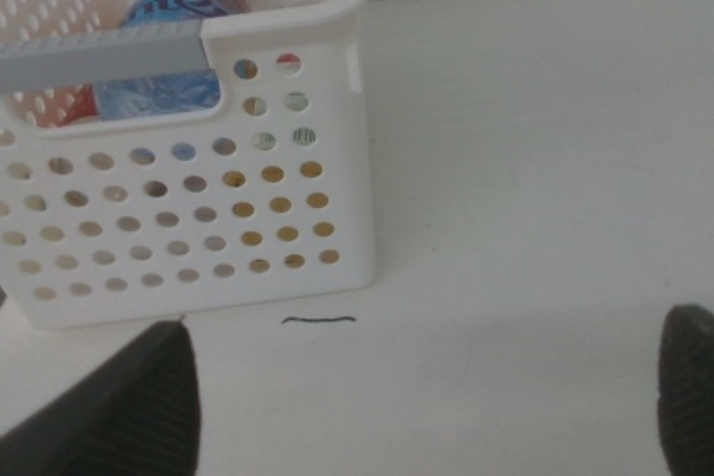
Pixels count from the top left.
How much must you move, and which ways, to put your fingers on the grey handle strip?
Looks like 10.5 centimeters left, 2.0 centimeters up and 14.1 centimeters forward.

Looking at this photo, what's the depth of the dustbin?
Estimated at 30.1 centimeters.

Give me the side offset to the dustbin, measured from the fingertips.
Roughly 10.3 centimeters left.

